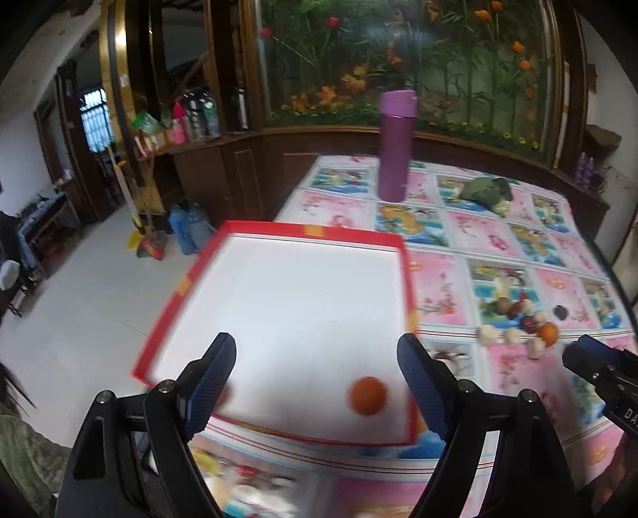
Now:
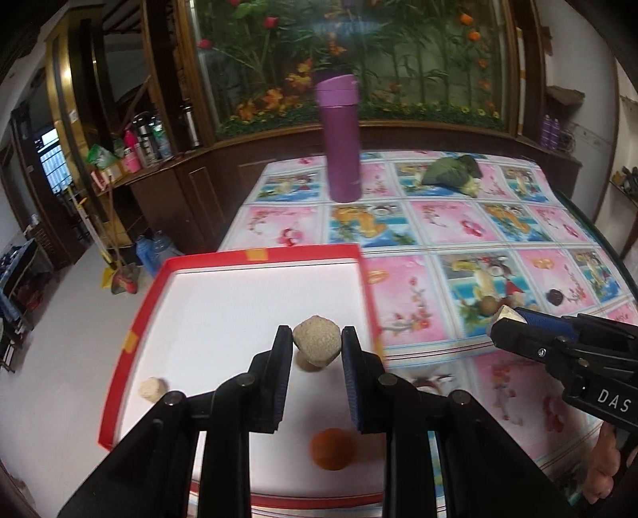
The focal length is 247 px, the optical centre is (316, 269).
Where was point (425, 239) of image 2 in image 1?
[457, 244]
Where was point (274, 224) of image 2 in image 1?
[326, 210]
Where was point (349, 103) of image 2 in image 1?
[407, 116]
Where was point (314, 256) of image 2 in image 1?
[364, 240]
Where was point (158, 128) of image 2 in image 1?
[208, 105]
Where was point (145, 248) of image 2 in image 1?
[179, 218]
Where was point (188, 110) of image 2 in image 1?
[241, 92]
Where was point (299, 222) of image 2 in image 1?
[349, 211]
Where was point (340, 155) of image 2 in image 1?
[393, 160]
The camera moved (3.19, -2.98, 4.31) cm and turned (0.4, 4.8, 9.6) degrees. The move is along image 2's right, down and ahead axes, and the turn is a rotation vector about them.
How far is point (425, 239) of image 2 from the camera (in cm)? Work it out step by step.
Same point in image 1: (457, 244)
Lens distortion: too large to triangulate
Estimated depth ≈ 32.0 cm
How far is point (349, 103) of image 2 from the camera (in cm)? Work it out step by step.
Same point in image 1: (407, 116)
Lens distortion: too large to triangulate
Estimated depth ≈ 29.9 cm
